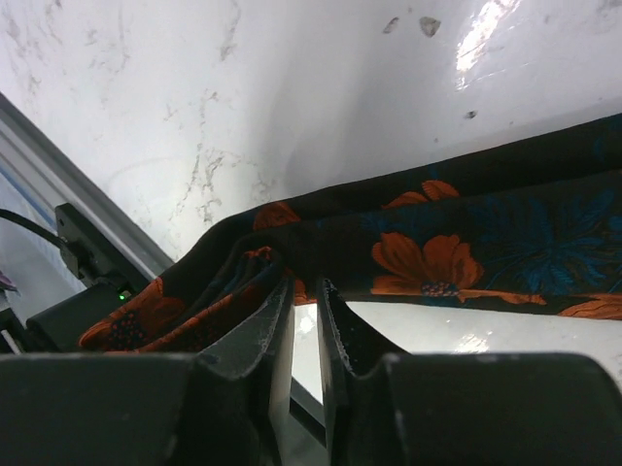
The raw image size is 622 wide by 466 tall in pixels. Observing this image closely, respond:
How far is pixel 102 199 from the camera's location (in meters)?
0.269

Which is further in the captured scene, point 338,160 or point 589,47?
point 338,160

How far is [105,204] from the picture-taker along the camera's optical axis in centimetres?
26.9

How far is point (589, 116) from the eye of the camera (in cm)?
9.4

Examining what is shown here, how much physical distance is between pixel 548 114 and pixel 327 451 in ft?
0.702

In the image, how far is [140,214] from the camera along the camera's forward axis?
9.68 inches

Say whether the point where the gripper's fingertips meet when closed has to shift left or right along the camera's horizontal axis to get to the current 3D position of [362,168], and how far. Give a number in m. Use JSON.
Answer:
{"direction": "right", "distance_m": 0.021}

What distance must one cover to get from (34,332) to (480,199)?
0.265 m

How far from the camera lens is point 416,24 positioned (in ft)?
0.354

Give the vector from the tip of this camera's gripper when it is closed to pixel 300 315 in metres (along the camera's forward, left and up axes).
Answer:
(0.042, 0.002, -0.020)

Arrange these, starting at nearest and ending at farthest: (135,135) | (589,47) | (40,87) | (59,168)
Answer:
(589,47) < (135,135) < (40,87) < (59,168)

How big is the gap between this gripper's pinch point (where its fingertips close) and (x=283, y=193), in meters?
0.042

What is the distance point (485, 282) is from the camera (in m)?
0.113

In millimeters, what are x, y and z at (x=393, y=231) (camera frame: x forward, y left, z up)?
(125, -28, 1)

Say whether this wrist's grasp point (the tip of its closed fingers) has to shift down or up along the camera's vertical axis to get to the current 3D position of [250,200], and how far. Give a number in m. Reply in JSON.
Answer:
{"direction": "up", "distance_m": 0.036}

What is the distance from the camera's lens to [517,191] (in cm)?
10.0

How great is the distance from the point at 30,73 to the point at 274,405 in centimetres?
29.3

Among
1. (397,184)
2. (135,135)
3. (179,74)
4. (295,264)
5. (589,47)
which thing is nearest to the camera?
(589,47)

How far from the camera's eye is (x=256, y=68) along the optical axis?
5.76 inches

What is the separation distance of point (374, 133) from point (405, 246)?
39 mm

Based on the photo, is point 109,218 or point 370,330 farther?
point 109,218

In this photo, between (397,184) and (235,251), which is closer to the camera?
(397,184)

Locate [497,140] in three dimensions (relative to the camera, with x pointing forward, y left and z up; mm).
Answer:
(108, -54, 27)

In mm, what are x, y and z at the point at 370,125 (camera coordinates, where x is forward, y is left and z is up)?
(128, -21, 37)

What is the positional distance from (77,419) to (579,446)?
0.130 ft

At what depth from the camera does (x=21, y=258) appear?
1.466 feet

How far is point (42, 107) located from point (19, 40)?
0.138 feet
